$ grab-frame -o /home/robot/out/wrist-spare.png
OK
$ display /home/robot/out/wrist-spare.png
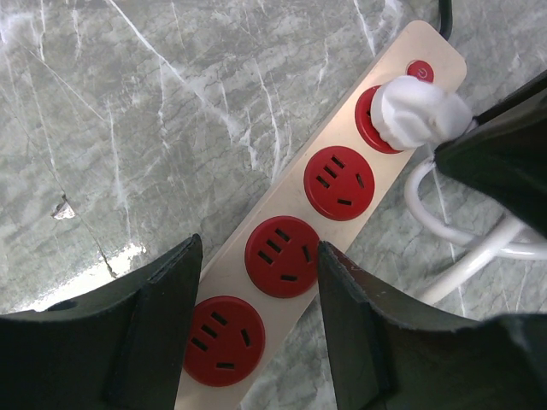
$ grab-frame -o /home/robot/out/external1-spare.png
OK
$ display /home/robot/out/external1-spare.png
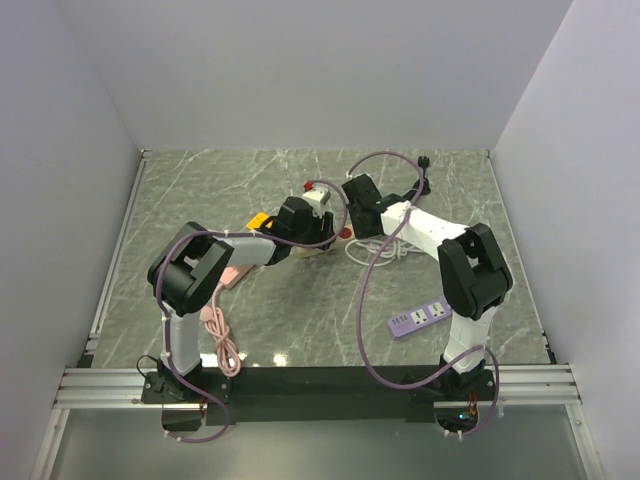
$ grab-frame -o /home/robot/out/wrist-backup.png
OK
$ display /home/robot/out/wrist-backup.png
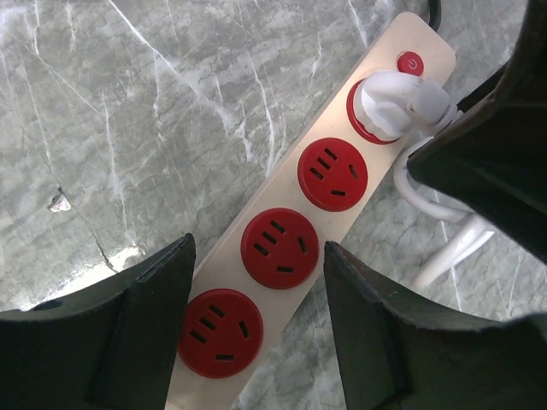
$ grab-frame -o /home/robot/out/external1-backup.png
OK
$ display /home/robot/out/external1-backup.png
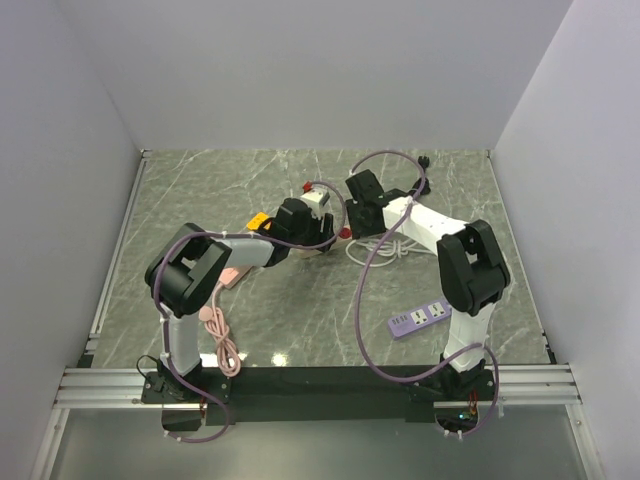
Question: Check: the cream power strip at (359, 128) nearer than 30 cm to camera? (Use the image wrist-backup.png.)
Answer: Yes.

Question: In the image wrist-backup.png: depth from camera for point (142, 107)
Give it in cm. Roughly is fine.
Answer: 17 cm.

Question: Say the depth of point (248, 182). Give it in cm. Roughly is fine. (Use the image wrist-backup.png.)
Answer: 18 cm.

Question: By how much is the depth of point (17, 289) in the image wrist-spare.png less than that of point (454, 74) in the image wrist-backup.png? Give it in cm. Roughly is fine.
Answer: 8 cm.

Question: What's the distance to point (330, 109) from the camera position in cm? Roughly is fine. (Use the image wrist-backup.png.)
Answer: 17 cm.

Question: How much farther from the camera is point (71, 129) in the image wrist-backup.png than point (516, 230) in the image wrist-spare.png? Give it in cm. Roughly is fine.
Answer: 3 cm.

